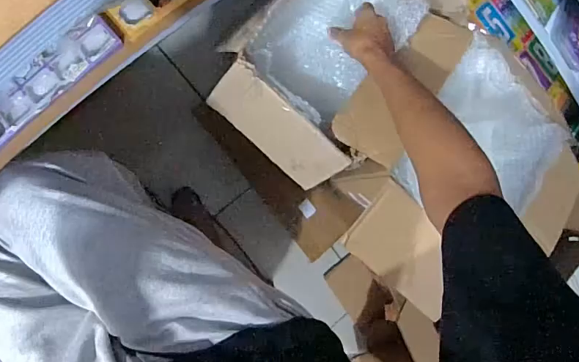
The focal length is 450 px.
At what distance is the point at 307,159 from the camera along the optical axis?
2.041ft

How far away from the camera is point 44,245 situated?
1.400ft

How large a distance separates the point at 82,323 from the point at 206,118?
642 mm

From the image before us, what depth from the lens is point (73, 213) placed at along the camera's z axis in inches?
17.13

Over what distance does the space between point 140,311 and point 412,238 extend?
0.35 metres

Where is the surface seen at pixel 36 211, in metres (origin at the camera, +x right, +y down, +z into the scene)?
(-0.267, 0.033, 0.425)

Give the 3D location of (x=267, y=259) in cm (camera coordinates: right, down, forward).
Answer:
(-4.9, 18.4, 105.4)

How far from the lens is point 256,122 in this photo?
601 millimetres

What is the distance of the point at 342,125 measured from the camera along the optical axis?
61.2cm

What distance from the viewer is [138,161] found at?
3.153 ft

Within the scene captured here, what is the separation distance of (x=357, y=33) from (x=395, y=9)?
4.72 inches

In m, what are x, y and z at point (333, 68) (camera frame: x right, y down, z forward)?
(0.069, -0.166, 0.661)

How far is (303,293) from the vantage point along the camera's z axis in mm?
1077

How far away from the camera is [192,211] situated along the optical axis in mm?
1003

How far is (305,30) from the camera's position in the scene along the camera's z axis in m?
0.65
